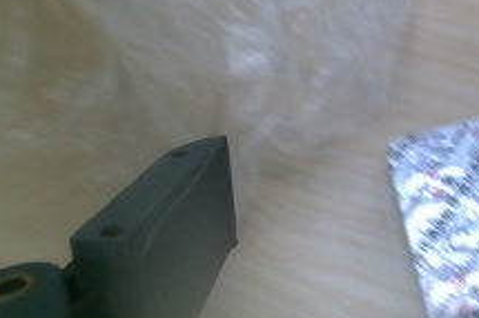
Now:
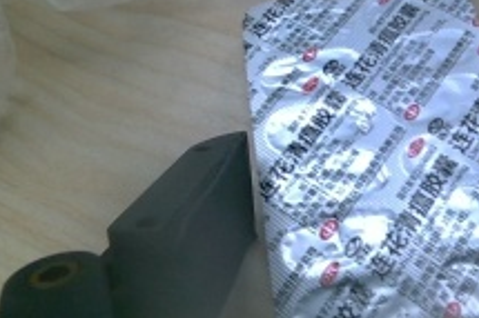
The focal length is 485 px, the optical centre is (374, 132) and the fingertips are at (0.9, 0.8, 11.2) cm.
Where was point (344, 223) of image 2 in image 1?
[467, 278]
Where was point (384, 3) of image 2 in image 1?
[475, 137]
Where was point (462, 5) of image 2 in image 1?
out of view
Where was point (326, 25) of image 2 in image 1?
[441, 153]
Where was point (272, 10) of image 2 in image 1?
[404, 142]
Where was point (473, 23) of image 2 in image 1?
out of view
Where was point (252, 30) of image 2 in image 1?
[393, 156]
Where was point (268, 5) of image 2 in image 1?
[400, 139]
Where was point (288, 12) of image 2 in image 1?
[415, 144]
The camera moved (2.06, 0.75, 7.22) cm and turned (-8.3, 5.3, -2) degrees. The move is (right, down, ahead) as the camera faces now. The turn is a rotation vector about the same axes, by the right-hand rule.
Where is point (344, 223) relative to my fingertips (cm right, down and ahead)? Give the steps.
Same point in image 1: (467, 278)
Lens distortion: small
Corrected for the turn = (467, 278) rotated by (8.3, -5.3, 2) degrees = (415, 205)
Disparity in x = 415 - 344 = 71 px
Pixels from centre = 415 - 374 = 41 px
Depth = (focal length * move right - pixels from centre * move ahead) / disparity = (485 * 2.06 - 41 * 7.22) / 71 = (999.1 - 296.02) / 71 = 703.08 / 71 = 9.9 cm
Right of the camera = (x - centre x) * depth / focal length = (344 - 374) * 9.9 / 485 = -0.6 cm
Down from the camera = (y - centre y) * depth / focal length = (223 - 132) * 9.9 / 485 = 1.9 cm
From the fingertips = (right, down, depth) - fingertips = (-0.6, 1.9, 9.9) - (0.9, 0.8, 11.2) = (-1.5, 1.1, -1.3) cm
If I closed now, would that point be between the fingertips? yes
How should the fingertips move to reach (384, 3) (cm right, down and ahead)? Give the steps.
Same point in image 1: (475, 137)
Lens distortion: small
Corrected for the turn = (475, 137) rotated by (8.3, -5.3, 2) degrees = (431, 69)
Disparity in y = 69 - 3 = 66 px
Pixels from centre = 69 - 132 = -63 px
Depth = (focal length * move down - pixels from centre * move ahead) / disparity = (485 * 0.75 - (-63) * 7.22) / 66 = (363.75 - (-454.86)) / 66 = 818.61 / 66 = 12.4 cm
Right of the camera = (x - centre x) * depth / focal length = (384 - 374) * 12.4 / 485 = 0.3 cm
Down from the camera = (y - centre y) * depth / focal length = (3 - 132) * 12.4 / 485 = -3.3 cm
From the fingertips = (right, down, depth) - fingertips = (0.3, -3.3, 12.4) - (0.9, 0.8, 11.2) = (-0.6, -4.1, 1.2) cm
If I closed now, would that point be between the fingertips? no
